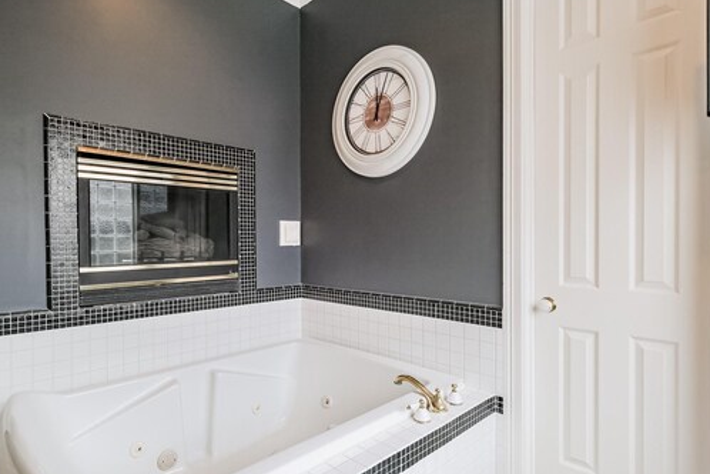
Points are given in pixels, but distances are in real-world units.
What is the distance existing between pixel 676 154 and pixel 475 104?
75 centimetres

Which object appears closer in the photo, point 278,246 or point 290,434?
point 290,434

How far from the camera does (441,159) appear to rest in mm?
2006

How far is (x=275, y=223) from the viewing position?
8.31 feet

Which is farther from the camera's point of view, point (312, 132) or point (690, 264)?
point (312, 132)

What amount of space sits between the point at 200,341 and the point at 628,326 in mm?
1903

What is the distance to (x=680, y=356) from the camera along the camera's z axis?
1477mm

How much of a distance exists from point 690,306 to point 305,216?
1.90 meters

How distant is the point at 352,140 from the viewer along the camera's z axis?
91.7 inches

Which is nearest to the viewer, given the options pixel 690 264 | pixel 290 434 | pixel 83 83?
pixel 690 264

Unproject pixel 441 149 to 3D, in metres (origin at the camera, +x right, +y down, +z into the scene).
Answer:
(0.40, -0.42, 2.01)

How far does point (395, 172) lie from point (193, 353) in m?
1.42

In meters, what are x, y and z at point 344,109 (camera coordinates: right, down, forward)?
(-0.07, -0.73, 2.37)

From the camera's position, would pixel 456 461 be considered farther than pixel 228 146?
No

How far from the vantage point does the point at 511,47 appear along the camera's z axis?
1794 mm

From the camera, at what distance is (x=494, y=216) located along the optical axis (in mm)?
1858

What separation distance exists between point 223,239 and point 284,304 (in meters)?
0.59

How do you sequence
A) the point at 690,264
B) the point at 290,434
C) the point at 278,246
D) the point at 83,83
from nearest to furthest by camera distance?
the point at 690,264 → the point at 83,83 → the point at 290,434 → the point at 278,246

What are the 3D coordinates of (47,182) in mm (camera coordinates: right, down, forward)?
(-1307, -233, 1627)

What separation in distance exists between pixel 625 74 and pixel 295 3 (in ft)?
6.42

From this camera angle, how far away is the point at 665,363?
4.96 feet

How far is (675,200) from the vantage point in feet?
4.89

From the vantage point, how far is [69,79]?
1.69 metres
